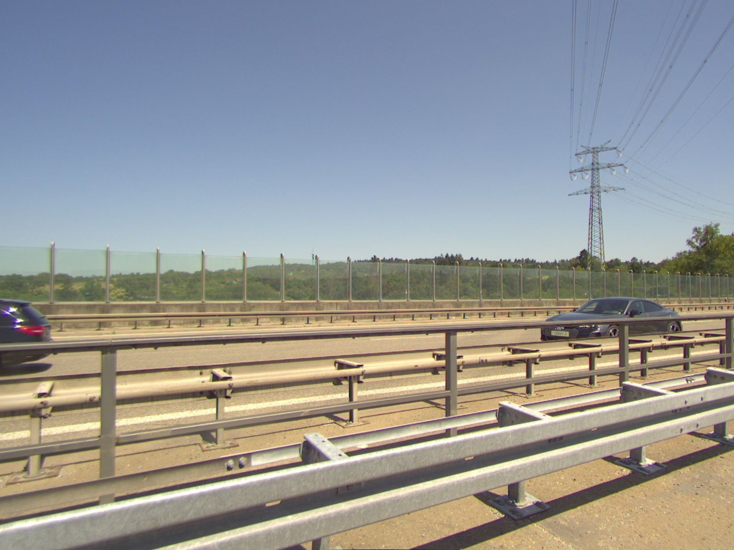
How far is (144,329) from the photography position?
380 inches

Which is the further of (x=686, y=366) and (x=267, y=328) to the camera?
(x=267, y=328)

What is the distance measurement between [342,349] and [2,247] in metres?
15.9

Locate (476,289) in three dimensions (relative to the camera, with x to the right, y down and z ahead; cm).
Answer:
(763, 98, 3111)

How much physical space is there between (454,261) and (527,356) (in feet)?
80.1

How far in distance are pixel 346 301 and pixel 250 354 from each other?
14987 mm

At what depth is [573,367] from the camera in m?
8.64

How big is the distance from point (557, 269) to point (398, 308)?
15.9m

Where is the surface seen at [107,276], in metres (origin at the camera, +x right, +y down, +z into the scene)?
(-11.49, 0.07, 20.54)

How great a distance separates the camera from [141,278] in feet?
69.5

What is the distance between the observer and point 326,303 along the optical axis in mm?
25406

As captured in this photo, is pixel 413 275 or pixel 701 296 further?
pixel 701 296

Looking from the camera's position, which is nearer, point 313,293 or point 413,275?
point 313,293

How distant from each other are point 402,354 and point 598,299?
3251 centimetres

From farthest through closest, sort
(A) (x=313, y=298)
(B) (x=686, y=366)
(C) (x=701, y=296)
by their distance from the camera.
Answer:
(C) (x=701, y=296) > (A) (x=313, y=298) > (B) (x=686, y=366)

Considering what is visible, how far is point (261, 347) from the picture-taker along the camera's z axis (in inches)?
482

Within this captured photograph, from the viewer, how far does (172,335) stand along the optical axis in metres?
9.96

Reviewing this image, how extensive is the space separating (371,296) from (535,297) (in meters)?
14.1

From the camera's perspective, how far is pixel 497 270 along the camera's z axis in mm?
32169

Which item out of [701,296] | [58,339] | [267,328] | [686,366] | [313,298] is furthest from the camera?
[701,296]

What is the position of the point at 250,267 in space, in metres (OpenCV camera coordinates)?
(-6.00, -0.38, 23.57)

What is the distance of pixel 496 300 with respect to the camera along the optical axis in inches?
1242

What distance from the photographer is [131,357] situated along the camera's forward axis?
10.3m
